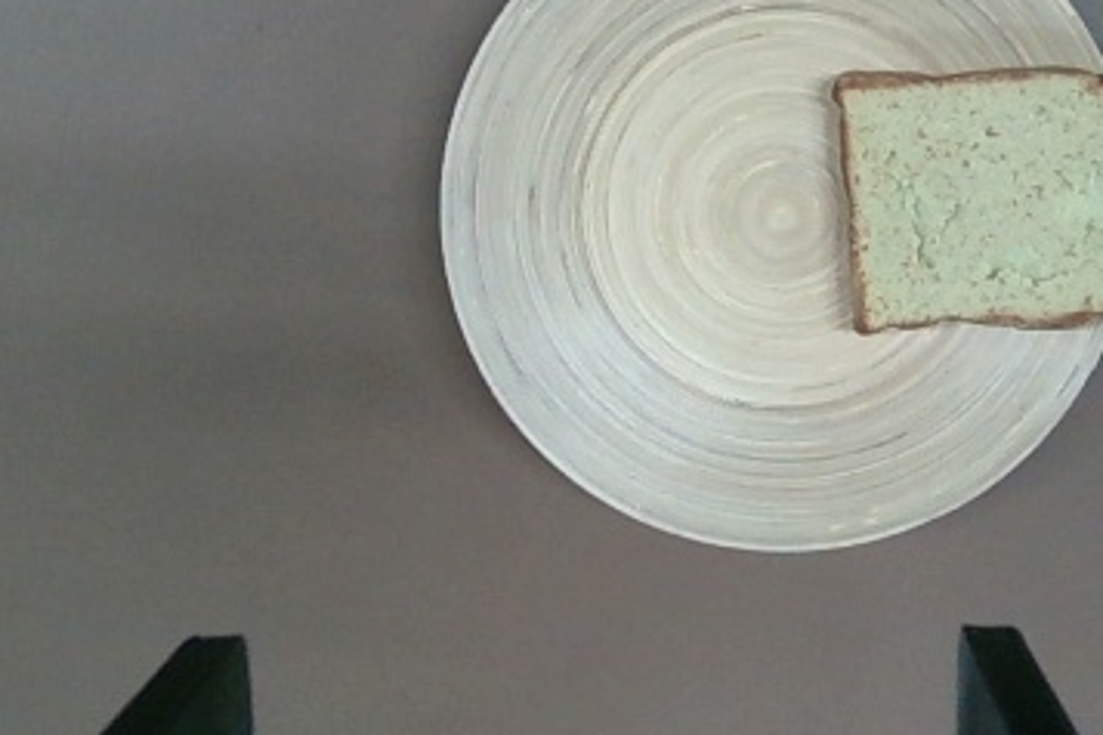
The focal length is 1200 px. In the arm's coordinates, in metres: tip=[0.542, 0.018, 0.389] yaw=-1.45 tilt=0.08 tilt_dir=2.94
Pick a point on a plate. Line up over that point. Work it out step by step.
Plate: pixel (647, 211)
Spot straight below the gripper: (686, 196)
Error right in the image ≈ -0.018 m
Error up in the image ≈ -0.006 m
Image right, in the arm's axes = (cos(yaw), sin(yaw)) = (cos(-1.45), sin(-1.45)) = (0.121, -0.993)
Image up, in the arm's axes = (-sin(yaw), cos(yaw)) = (0.993, 0.121)
Move = error right × image right + error up × image up = -0.018 × (0.121, -0.993) + (-0.006) × (0.993, 0.121) = (-0.008, 0.017) m
Target = tip + move = (0.542, 0.018) + (-0.008, 0.017) = (0.534, 0.035) m
Length of the move = √((-0.008)² + 0.017²) = 0.019 m
Lined up to begin with (within 0.02 m)? 0.019 < 0.02, so yes
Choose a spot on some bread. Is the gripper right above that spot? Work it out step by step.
Bread: pixel (1018, 196)
Spot straight below the gripper: (686, 196)
Error right in the image ≈ 0.141 m
Error up in the image ≈ 0.004 m
Image right, in the arm's axes = (cos(yaw), sin(yaw)) = (cos(-1.45), sin(-1.45)) = (0.121, -0.993)
Image up, in the arm's axes = (-sin(yaw), cos(yaw)) = (0.993, 0.121)
Move = error right × image right + error up × image up = 0.141 × (0.121, -0.993) + 0.004 × (0.993, 0.121) = (0.021, -0.140) m
Target = tip + move = (0.542, 0.018) + (0.021, -0.140) = (0.563, -0.122) m
Length of the move = √(0.021² + (-0.140)²) = 0.142 m
Lined up (within 0.02 m)? 0.142 ≥ 0.02, so no
